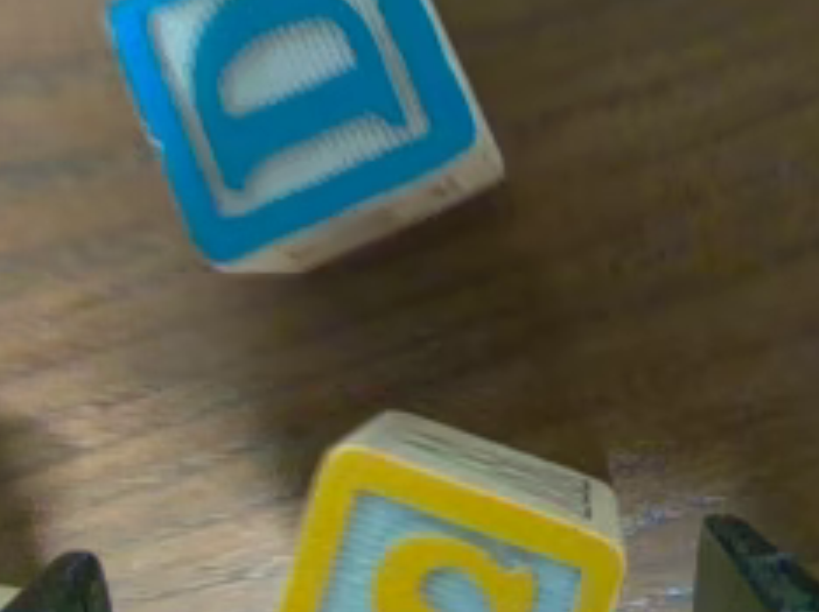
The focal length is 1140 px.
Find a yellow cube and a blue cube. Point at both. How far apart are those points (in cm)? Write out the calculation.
Yellow cube: at (460, 564), depth ≈ 10.6 cm
Blue cube: at (288, 57), depth ≈ 11.2 cm
Gap in the image plane ≈ 5.1 cm
Depth gap = 11.2 − 10.6 = 0.6 cm
Total distance = √(gap in the image plane² + depth gap²) = √(5.1² + 0.6²) = 5.1 cm
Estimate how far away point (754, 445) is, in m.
0.13
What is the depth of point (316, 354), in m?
0.14
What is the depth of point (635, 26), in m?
0.14
